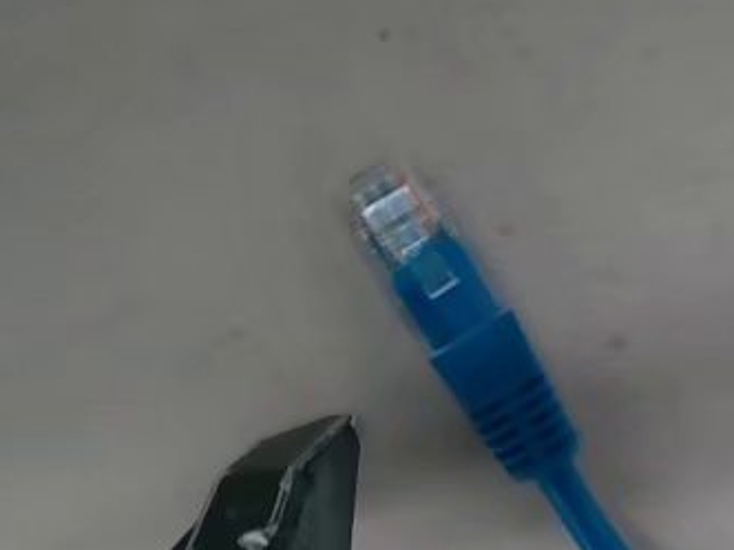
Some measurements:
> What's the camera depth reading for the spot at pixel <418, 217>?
About 0.102 m.
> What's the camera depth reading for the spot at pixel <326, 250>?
About 0.105 m.
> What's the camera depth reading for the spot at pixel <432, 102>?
About 0.102 m.
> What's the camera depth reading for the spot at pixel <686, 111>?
About 0.103 m.
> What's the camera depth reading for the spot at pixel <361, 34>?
About 0.101 m.
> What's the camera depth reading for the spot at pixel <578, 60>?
About 0.102 m.
